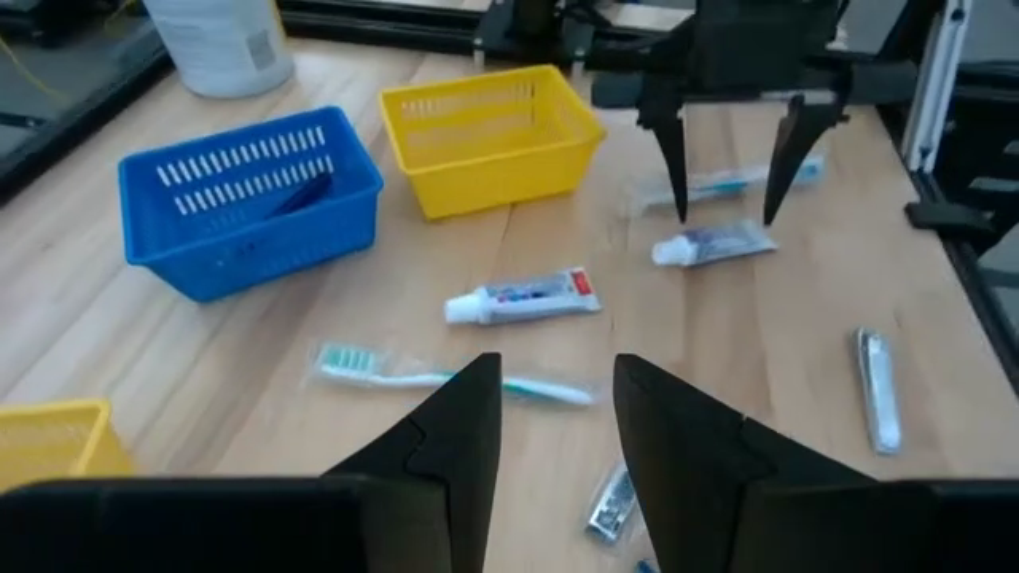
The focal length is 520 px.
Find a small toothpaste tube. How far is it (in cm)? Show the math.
Location: (553, 295)
Endpoints: (445, 307), (591, 288)
Apparent size = √((591 - 445)² + (307 - 288)²) = 147 px
True size ≈ 9.9 cm
Depth = focal length · true size / apparent size = 520 · 9.9 / 147 = 35.0 cm
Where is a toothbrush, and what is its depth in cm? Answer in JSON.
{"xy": [352, 363], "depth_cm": 30.0}
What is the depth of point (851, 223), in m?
0.406
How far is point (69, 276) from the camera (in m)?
0.354
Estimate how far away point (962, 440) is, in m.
0.291
